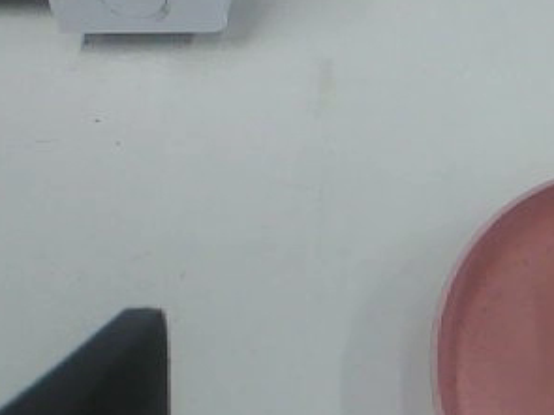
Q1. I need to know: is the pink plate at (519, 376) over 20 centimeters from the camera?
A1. Yes

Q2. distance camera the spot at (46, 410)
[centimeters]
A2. 9.8 centimeters

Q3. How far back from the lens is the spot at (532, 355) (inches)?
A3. 14.3 inches

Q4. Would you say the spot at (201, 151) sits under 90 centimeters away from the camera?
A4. Yes

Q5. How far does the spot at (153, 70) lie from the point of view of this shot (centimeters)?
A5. 49.0 centimeters

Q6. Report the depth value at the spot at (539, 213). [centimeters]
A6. 38.9 centimeters

